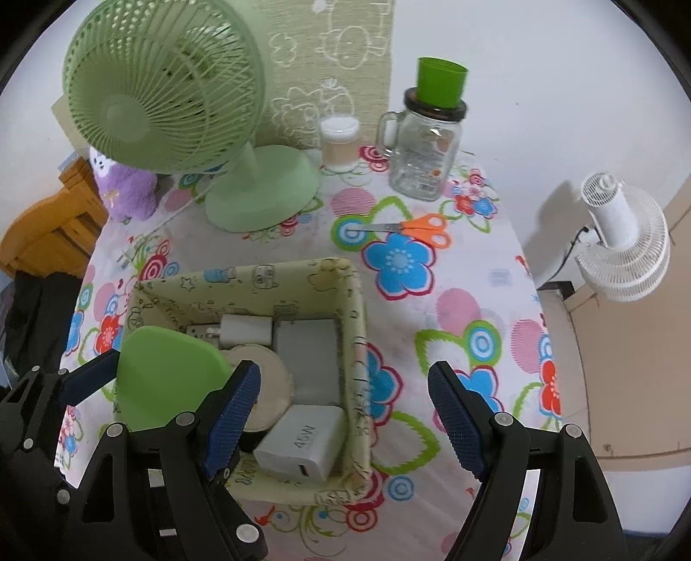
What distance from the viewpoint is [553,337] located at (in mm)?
978

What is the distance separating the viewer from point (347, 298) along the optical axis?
0.594 feet

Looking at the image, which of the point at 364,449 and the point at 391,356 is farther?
the point at 391,356

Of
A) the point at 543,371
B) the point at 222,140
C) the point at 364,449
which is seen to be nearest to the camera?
the point at 364,449

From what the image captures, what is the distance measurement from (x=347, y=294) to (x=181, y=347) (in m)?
0.111

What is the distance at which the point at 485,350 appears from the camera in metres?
0.251

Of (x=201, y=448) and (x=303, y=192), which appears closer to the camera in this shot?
(x=201, y=448)

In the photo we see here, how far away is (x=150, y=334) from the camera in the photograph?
0.125 meters

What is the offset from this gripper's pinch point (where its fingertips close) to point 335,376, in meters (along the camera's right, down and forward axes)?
(-0.008, 0.031, 0.083)

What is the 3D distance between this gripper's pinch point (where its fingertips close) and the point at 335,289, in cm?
8.3

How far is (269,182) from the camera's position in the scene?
332mm

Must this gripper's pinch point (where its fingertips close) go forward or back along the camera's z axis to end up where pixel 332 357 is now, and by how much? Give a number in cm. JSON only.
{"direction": "forward", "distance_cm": 9.0}

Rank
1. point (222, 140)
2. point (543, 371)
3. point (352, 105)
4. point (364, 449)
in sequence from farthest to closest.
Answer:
point (352, 105) > point (543, 371) > point (222, 140) > point (364, 449)

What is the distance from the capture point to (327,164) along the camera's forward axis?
365 mm

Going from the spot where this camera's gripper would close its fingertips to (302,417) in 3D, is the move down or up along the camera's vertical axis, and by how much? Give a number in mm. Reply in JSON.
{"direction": "down", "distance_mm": 52}

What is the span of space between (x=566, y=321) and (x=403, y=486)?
1.348 metres

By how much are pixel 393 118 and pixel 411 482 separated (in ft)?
1.318

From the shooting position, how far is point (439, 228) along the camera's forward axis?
31.7cm

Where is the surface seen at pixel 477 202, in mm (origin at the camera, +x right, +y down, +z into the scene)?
(197, -137, 339)

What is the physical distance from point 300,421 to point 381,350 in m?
0.114

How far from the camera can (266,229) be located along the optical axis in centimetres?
32.7

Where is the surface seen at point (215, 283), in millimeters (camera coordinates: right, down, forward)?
(-98, -9, 187)

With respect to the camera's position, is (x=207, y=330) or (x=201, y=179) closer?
(x=207, y=330)

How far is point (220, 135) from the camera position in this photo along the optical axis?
172mm

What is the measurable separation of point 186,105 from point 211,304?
0.540ft

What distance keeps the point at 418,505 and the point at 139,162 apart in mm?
420

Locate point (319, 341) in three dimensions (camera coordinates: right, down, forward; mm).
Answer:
(-21, 39, 224)
